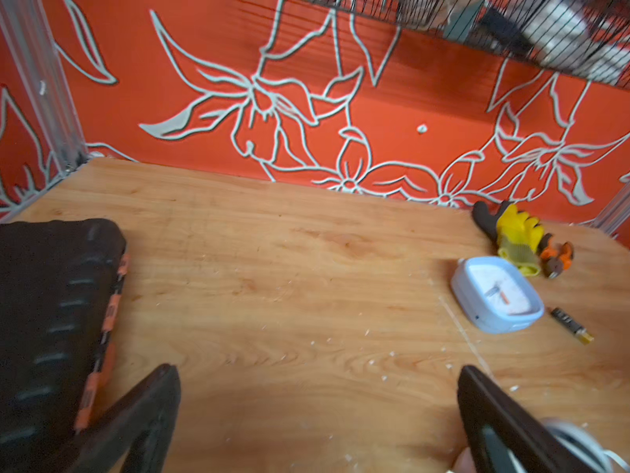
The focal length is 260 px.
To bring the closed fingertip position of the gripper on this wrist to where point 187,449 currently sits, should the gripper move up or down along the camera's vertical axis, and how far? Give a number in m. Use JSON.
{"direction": "down", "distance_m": 0.096}

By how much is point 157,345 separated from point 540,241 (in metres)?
0.645

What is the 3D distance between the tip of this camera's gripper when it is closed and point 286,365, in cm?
17.5

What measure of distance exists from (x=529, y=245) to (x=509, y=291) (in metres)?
0.188

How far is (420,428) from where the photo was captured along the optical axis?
235 mm

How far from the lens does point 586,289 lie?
434 millimetres

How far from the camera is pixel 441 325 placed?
1.060 ft

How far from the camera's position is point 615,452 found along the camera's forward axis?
0.246m

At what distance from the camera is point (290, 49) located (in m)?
0.406

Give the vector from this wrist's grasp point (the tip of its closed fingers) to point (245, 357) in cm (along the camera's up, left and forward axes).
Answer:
(-5.8, 6.8, 15.9)

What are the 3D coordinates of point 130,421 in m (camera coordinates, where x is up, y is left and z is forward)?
(-0.045, 0.048, 0.072)

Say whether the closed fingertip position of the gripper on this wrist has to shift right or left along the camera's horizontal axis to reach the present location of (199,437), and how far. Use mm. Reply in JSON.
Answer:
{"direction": "left", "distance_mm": 90}

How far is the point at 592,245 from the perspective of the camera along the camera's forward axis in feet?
1.824

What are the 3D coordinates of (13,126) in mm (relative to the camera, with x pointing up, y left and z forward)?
(137, 399, 363)

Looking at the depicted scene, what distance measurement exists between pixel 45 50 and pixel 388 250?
0.546 m

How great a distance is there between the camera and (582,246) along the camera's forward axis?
1.796 ft

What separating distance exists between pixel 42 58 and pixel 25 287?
0.342 meters

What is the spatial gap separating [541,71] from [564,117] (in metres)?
0.122

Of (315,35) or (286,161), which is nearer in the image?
(315,35)

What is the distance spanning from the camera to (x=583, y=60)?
0.325 meters

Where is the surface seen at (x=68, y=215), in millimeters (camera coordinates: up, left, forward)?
(26, 316, 351)

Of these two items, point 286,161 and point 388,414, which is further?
point 286,161

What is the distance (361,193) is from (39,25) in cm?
53.6

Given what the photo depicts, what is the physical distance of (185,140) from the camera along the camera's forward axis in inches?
18.30

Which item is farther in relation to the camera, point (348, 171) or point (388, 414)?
point (348, 171)

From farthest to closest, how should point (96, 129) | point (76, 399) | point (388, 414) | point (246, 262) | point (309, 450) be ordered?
point (96, 129) > point (246, 262) > point (388, 414) > point (309, 450) > point (76, 399)

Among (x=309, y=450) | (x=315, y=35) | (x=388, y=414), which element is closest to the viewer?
(x=309, y=450)
